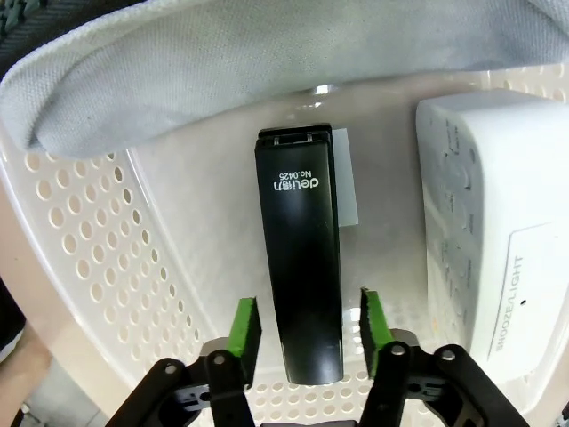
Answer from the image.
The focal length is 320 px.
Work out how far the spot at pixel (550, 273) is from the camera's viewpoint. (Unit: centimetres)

8.8 centimetres.

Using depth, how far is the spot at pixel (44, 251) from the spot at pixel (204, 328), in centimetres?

12.3 centimetres.

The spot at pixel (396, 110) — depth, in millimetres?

137 millimetres.

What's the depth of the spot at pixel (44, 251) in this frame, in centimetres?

9.7 centimetres.

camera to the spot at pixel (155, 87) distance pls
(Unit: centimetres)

9.2 centimetres.

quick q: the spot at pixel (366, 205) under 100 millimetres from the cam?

No.

